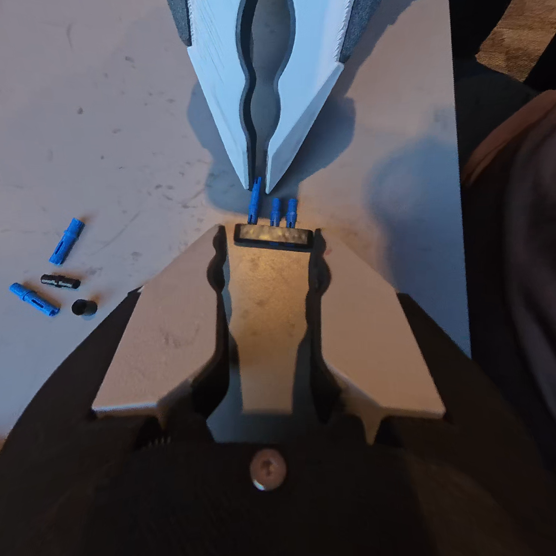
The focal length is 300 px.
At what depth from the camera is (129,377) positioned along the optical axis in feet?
0.227

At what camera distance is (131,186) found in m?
0.155

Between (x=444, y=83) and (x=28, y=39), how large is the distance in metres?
0.248

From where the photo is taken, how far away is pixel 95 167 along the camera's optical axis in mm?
156

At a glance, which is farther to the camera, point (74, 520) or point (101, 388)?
point (101, 388)

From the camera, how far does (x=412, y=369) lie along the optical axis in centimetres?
7.3

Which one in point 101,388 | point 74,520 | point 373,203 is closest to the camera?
point 74,520

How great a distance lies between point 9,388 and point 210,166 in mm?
141

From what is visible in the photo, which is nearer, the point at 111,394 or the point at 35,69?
the point at 111,394

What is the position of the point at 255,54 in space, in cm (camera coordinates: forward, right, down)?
(17.1, -1.3, -13.4)

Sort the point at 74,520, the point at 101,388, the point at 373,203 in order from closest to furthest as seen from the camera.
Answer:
the point at 74,520, the point at 101,388, the point at 373,203

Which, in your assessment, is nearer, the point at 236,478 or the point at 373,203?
the point at 236,478

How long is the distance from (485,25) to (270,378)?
1.018 metres

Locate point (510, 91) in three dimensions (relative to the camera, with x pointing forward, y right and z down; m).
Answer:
(0.275, 0.216, -0.175)

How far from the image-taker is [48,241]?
5.85 inches

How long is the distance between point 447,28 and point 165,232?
21.0cm

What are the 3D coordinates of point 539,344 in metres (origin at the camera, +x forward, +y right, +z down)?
(0.180, 0.150, 0.037)

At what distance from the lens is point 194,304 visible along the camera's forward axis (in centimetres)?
8.8

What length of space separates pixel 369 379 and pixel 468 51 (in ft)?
3.645

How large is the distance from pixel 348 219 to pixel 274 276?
0.049m

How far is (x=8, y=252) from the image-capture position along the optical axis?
0.481 ft

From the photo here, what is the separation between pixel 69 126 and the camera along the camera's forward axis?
159 mm

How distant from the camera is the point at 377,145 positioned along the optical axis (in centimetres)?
16.5
